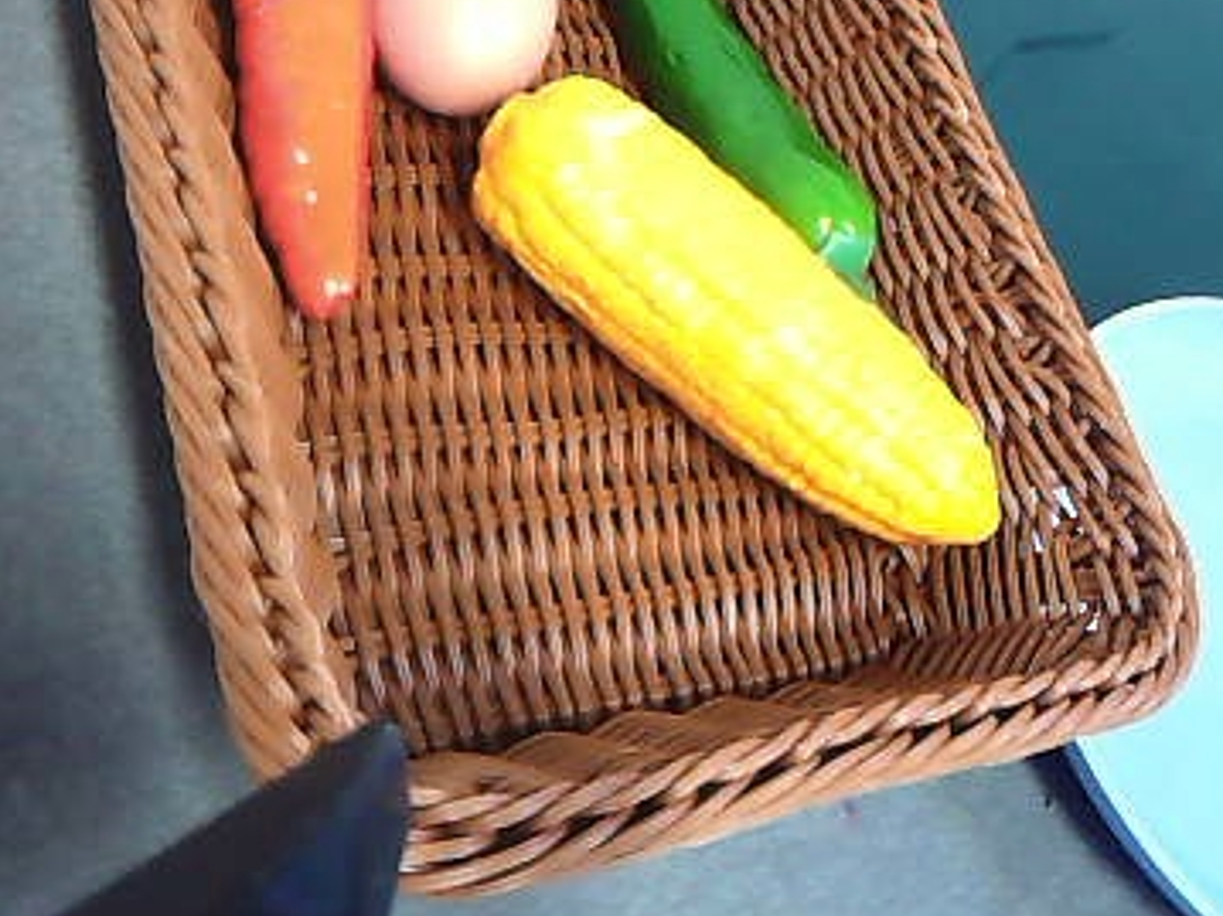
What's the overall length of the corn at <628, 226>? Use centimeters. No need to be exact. 14
